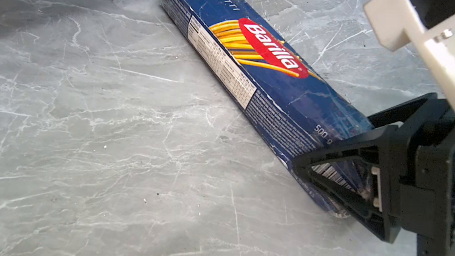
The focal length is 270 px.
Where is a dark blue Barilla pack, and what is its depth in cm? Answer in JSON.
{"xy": [293, 107], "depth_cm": 21.1}
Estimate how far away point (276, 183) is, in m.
0.222
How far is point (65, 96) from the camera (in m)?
0.229
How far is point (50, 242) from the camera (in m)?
0.174
